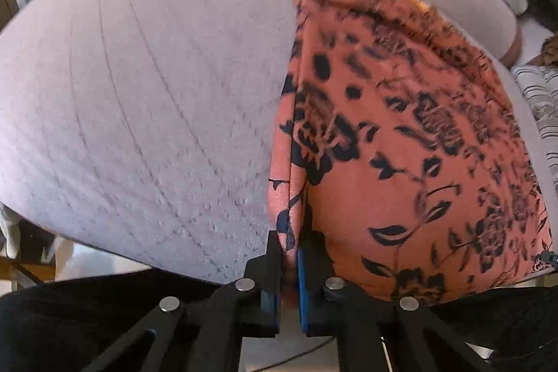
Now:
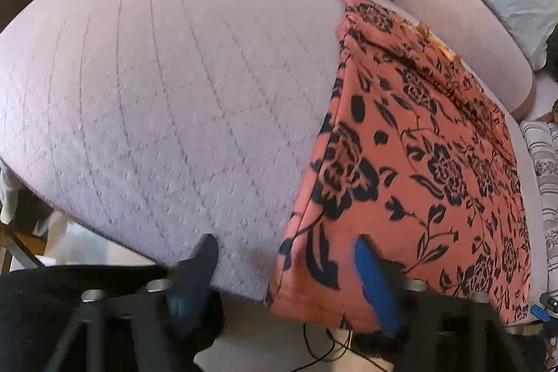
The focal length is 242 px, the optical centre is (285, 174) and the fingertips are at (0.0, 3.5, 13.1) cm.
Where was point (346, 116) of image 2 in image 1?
[310, 75]
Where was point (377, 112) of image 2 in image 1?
[345, 67]
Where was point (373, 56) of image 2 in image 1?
[336, 14]
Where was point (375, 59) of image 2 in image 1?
[338, 16]
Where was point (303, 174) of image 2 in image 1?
[269, 141]
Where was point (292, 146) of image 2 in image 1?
[248, 116]
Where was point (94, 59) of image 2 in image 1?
[51, 75]
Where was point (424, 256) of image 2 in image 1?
[425, 215]
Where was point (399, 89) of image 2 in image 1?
[369, 42]
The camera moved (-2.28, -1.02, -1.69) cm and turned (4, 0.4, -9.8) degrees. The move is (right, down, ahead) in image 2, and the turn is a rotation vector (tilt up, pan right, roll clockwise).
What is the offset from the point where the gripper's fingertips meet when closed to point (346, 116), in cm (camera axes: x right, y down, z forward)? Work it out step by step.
Same point in image 1: (310, 75)
Lens distortion: small
With the camera's turn undone = (310, 75) rotated by (-4, -0.4, 9.8) degrees = (322, 100)
Shift in x = 322 - 346 = -24 px
Pixels from centre = 322 - 285 = 37 px
Depth = (focal length * move right - pixels from centre * move ahead) / shift = (242 * (-2.28) - 37 * (-1.69)) / (-24) = (-551.76 - (-62.53)) / (-24) = -489.23 / (-24) = 20.4 cm
Right of the camera ~ 5.4 cm
Down from the camera ~ -5.0 cm
From the fingertips = (right, down, depth) - fingertips = (5.4, -5.0, 20.4) - (0.0, 3.5, 13.1) = (5.4, -8.5, 7.3) cm
Would the fingertips close on that exact spot? no
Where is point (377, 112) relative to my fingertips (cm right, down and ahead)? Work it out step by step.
Same point in image 1: (345, 67)
Lens distortion: large, but it mostly cancels out here
With the camera's turn undone = (345, 67) rotated by (-4, -0.4, 9.8) degrees = (357, 98)
Shift in x = 357 - 377 = -20 px
Pixels from centre = 357 - 285 = 72 px
Depth = (focal length * move right - pixels from centre * move ahead) / shift = (242 * (-2.28) - 72 * (-1.69)) / (-20) = (-551.76 - (-121.68)) / (-20) = -430.08 / (-20) = 21.5 cm
Right of the camera ~ 8.8 cm
Down from the camera ~ -6.0 cm
From the fingertips = (right, down, depth) - fingertips = (8.8, -6.0, 21.5) - (0.0, 3.5, 13.1) = (8.8, -9.5, 8.4) cm
Would the fingertips close on that exact spot? no
